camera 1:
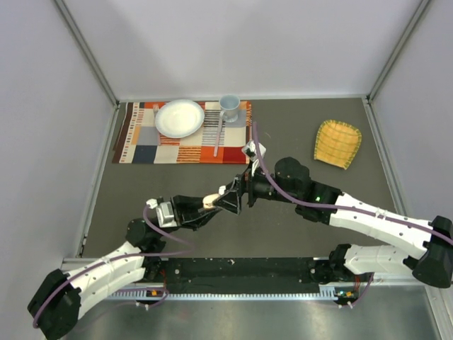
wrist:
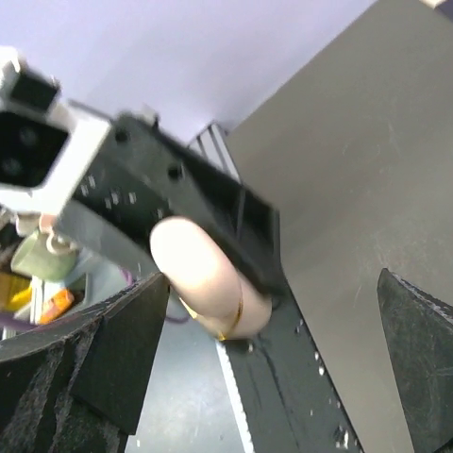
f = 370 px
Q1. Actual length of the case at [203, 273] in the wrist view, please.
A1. 6.2 centimeters

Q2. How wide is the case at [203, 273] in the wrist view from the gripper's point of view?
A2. 2.6 centimeters

